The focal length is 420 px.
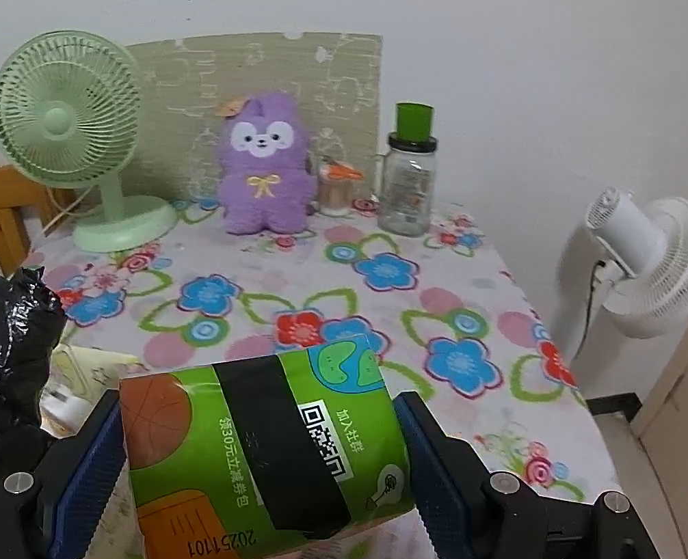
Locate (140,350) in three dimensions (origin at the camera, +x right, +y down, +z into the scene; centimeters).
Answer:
(-19.9, 7.1, 37.7)

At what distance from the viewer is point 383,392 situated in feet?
0.36

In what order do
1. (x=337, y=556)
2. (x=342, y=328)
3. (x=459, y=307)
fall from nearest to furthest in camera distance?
1. (x=337, y=556)
2. (x=342, y=328)
3. (x=459, y=307)

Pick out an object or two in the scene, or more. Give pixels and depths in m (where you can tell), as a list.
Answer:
- green soft pack (265,452): 0.093 m
- white fan (655,257)

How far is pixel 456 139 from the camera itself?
0.69 meters

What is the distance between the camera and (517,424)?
0.34m

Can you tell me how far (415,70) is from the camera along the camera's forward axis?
0.62 metres

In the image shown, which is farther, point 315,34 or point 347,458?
point 315,34

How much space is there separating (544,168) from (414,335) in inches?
20.19

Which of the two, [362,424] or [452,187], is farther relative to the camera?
[452,187]

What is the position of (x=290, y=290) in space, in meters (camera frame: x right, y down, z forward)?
(-0.061, 0.012, 0.481)

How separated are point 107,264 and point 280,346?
11.46 inches

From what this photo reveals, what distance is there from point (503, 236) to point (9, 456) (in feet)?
2.75

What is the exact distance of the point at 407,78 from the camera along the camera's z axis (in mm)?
629

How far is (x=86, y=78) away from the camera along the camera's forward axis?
378 millimetres

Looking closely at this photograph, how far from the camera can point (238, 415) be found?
0.321 feet

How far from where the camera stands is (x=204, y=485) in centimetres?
8.4

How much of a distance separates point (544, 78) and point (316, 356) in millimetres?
746
